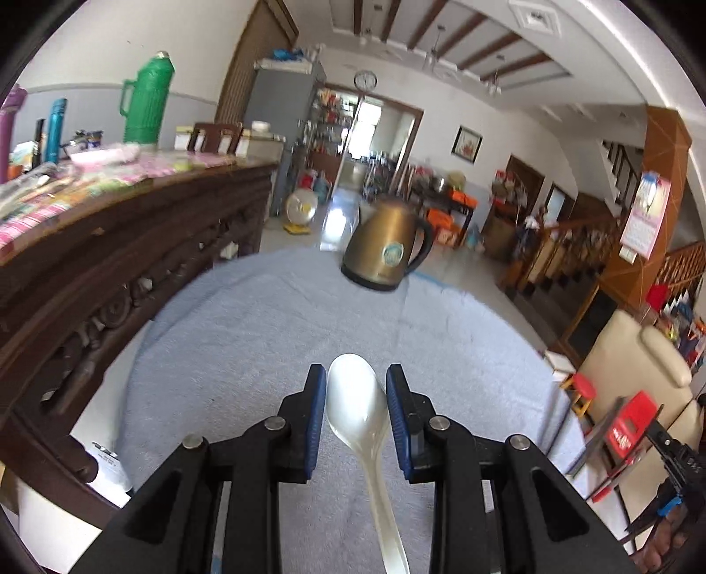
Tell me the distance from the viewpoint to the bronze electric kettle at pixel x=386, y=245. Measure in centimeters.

Its depth is about 59.4 centimeters.

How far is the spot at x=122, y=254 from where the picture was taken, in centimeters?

About 23.6 centimeters.

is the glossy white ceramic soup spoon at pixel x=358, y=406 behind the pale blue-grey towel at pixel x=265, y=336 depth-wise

no

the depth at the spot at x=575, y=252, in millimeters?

2634 millimeters, roughly.

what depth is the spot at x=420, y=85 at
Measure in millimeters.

Maybe 3329 millimeters.

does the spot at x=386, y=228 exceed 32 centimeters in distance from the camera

yes

